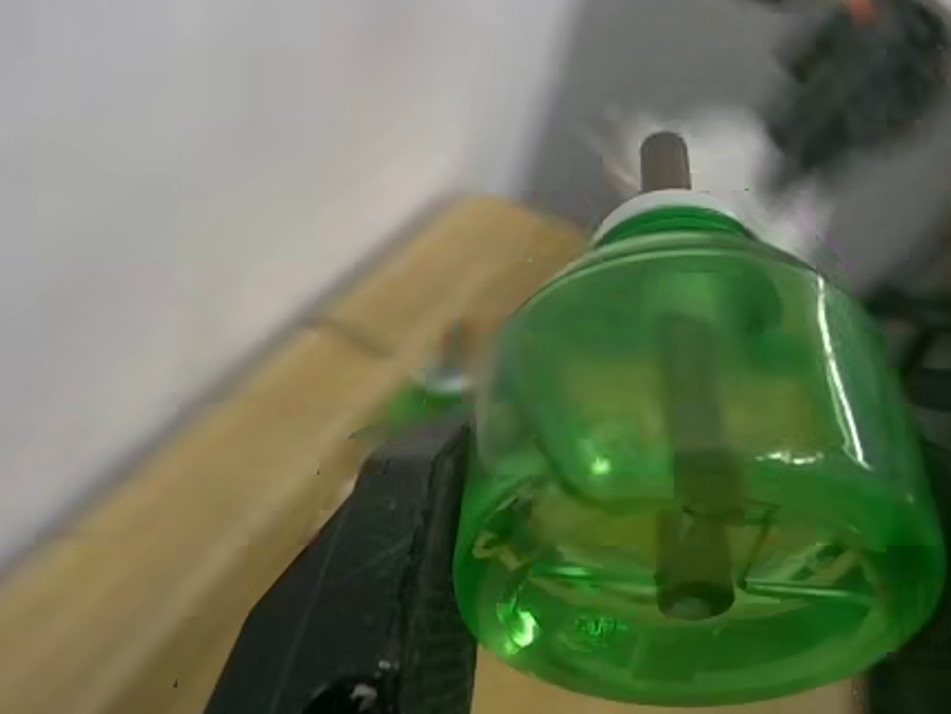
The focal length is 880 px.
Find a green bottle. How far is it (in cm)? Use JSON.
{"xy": [699, 524], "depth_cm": 7.0}
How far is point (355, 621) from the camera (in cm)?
6.2
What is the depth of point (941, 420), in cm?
8.0
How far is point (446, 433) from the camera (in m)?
0.08
